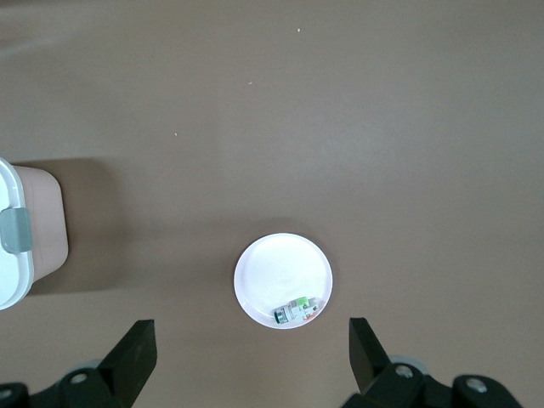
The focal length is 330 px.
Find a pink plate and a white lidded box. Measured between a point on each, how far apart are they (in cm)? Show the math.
Pink plate: at (272, 269), depth ≈ 62.4 cm
White lidded box: at (14, 256), depth ≈ 47.6 cm
Offset across the image ≈ 38.0 cm
Depth offset = 62.4 - 47.6 = 14.8 cm
Distance = sqrt(offset across the image^2 + depth offset^2) = sqrt(38.0^2 + 14.8^2) = 40.8 cm
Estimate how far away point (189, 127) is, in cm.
60.9
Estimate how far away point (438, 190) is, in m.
0.613
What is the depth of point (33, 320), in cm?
64.5
